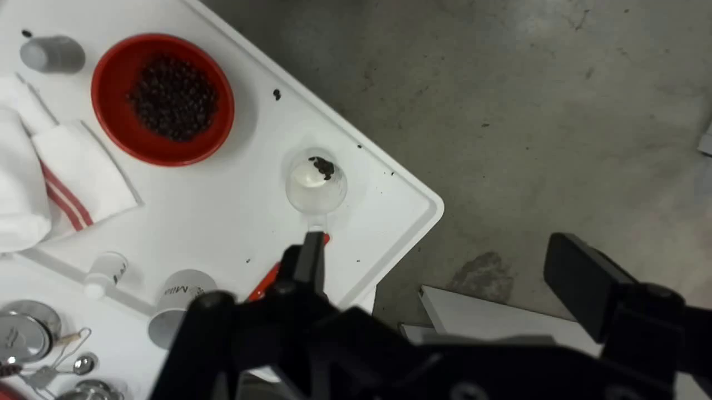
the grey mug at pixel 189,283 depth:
611 millimetres.
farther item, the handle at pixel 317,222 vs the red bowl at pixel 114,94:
The handle.
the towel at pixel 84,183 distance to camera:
552 millimetres.
